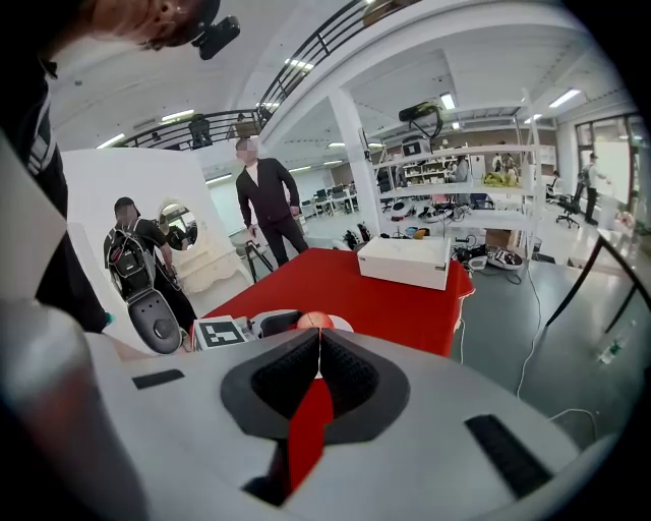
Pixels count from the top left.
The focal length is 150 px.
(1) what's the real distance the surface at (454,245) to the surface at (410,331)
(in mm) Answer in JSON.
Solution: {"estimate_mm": 1876}
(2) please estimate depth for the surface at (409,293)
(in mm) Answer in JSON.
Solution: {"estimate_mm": 357}
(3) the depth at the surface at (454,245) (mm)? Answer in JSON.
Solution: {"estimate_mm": 1515}
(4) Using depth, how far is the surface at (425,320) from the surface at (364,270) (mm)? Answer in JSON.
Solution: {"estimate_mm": 232}
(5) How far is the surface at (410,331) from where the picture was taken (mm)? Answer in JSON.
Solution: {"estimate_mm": 267}
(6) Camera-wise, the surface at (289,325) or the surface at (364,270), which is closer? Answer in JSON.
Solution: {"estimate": "surface at (289,325)"}
